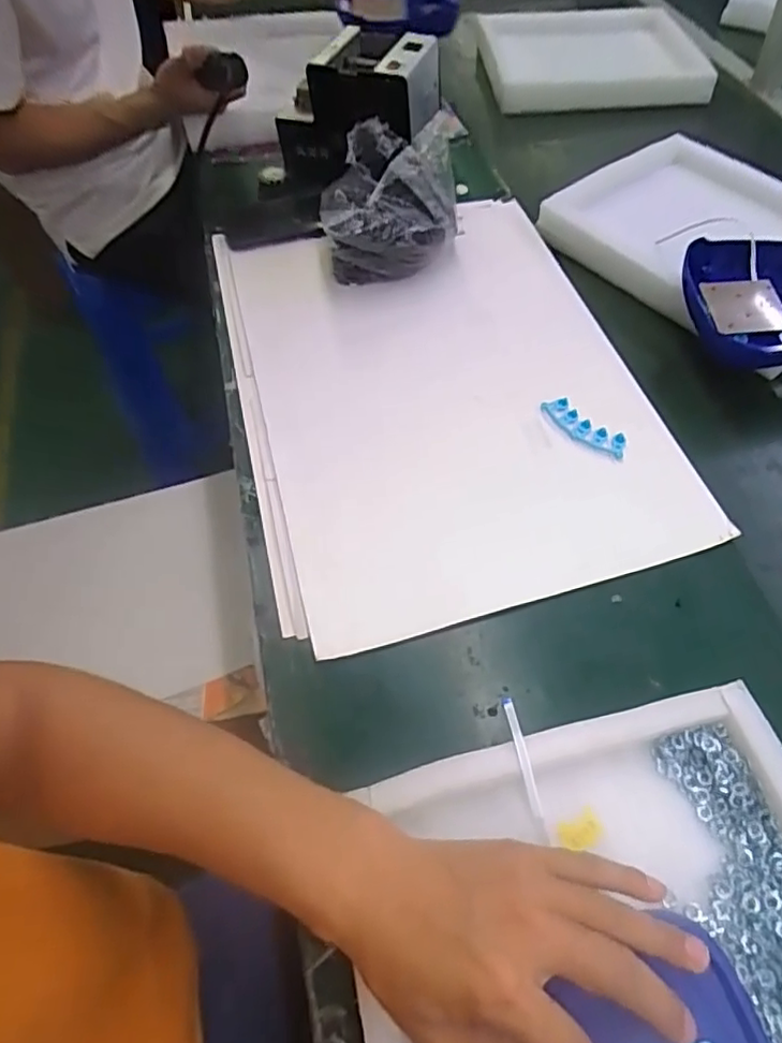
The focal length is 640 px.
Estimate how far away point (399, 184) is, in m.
0.669
